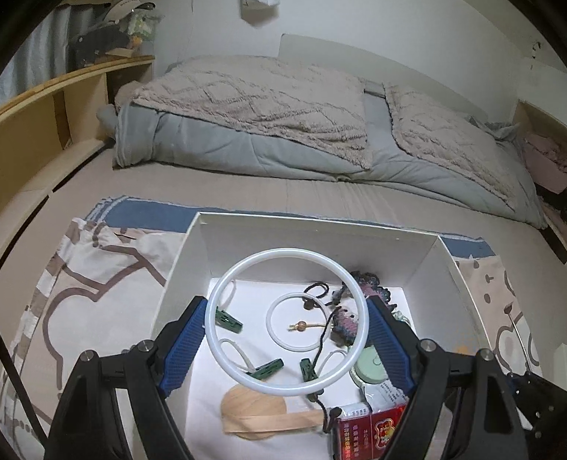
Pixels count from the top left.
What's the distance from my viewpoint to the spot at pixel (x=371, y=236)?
About 259 mm
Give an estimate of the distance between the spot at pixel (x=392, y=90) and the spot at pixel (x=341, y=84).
About 254 mm
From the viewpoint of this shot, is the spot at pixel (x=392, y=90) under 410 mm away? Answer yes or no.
No
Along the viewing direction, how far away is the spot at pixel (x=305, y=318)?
About 276 mm
